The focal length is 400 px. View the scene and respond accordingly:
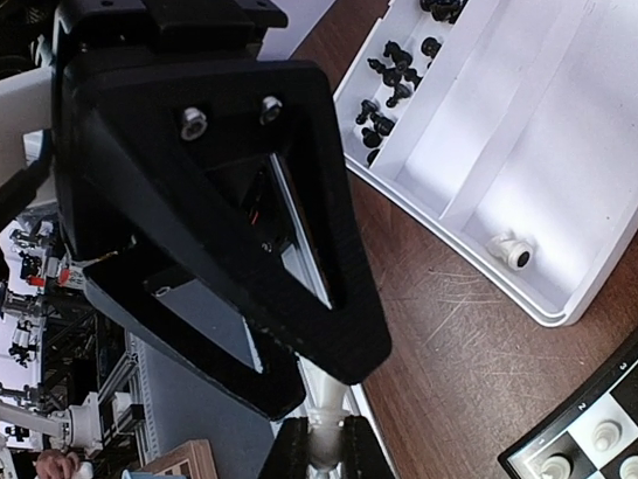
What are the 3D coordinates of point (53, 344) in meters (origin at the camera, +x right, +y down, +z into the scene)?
(-2.209, 0.893, 2.722)

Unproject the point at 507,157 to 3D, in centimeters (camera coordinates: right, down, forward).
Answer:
(13.1, -5.6, 25.1)

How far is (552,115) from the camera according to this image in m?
0.229

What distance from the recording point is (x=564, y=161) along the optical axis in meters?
0.218

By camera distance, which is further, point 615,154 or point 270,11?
point 615,154

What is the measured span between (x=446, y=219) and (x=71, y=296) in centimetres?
357.5

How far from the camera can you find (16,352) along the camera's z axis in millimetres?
2622

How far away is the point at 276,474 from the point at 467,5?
32.4 cm

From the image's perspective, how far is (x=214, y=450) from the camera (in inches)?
17.37

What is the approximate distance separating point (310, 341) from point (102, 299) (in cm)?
7.4

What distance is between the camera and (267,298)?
76mm

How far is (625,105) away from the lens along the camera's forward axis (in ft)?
0.620

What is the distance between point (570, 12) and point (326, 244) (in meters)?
0.281

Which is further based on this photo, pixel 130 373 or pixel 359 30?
pixel 130 373

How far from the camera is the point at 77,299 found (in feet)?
9.834

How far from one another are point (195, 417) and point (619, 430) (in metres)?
0.492

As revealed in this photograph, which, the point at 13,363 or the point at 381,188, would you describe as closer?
the point at 381,188

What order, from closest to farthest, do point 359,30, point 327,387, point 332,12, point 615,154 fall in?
point 327,387
point 615,154
point 359,30
point 332,12

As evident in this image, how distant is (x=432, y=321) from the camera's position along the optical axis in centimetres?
27.6

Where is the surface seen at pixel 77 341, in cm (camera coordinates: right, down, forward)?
(-202.3, 87.8, 284.5)

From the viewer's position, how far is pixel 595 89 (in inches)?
8.09

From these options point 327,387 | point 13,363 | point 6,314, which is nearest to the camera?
point 327,387
